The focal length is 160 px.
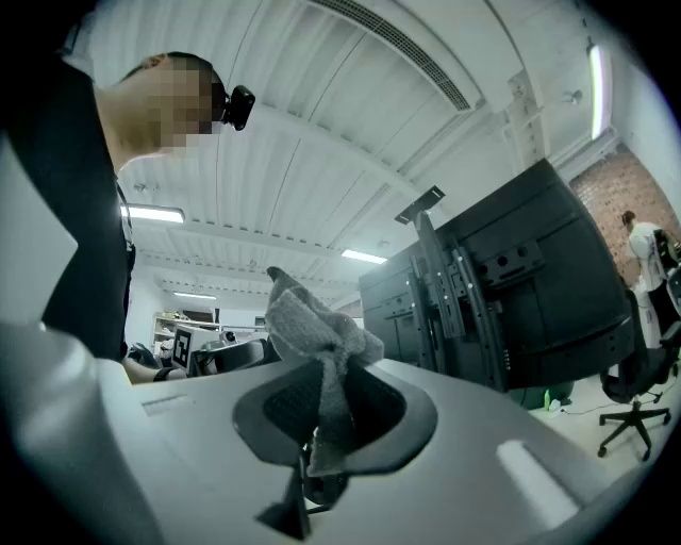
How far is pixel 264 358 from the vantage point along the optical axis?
0.156 m

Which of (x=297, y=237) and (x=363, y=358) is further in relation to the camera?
(x=297, y=237)

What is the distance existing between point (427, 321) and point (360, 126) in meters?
1.603

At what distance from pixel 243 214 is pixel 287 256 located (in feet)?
4.039

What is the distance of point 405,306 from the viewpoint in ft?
2.147

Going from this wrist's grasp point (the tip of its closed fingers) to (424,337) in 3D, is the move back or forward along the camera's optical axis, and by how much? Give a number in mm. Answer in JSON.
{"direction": "forward", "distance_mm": 405}

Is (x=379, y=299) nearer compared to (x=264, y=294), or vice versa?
(x=379, y=299)

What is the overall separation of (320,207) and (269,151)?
91.5 cm

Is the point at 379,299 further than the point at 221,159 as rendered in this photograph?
No

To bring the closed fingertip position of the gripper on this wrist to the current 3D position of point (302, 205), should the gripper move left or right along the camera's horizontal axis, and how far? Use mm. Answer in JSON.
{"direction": "left", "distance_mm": 493}

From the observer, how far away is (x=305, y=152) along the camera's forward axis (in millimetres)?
1331

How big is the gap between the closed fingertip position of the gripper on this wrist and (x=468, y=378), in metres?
0.640

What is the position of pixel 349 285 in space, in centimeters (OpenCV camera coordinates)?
(23.4, 39.5, 464.9)

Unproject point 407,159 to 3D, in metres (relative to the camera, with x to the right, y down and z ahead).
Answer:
(0.702, -1.214, 1.448)

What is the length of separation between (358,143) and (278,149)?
2.499ft

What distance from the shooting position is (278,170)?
1.461m

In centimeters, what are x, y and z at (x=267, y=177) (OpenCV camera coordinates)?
(-80.1, -103.1, 150.8)

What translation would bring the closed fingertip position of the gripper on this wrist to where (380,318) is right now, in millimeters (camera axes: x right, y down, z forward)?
(232, 216, 789)

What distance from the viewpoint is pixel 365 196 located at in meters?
1.909

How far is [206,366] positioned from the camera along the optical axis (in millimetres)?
160

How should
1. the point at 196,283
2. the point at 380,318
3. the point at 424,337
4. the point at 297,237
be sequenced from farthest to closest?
the point at 196,283 → the point at 297,237 → the point at 380,318 → the point at 424,337

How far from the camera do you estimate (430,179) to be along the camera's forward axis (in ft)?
5.459

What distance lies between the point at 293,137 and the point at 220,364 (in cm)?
170.6

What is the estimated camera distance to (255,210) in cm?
189.3

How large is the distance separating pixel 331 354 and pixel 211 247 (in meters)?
3.324

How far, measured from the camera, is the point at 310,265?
347.2cm

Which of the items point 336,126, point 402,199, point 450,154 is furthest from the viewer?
point 402,199
